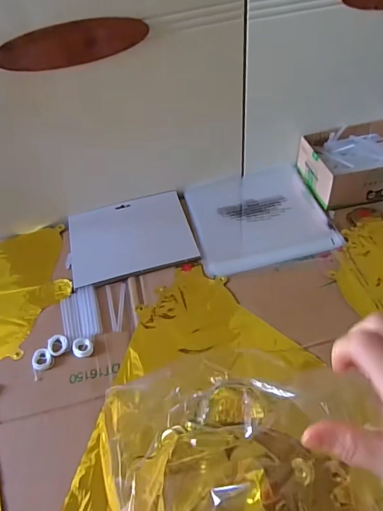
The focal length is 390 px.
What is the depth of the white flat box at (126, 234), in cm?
63.4
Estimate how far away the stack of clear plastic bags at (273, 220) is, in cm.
65.4
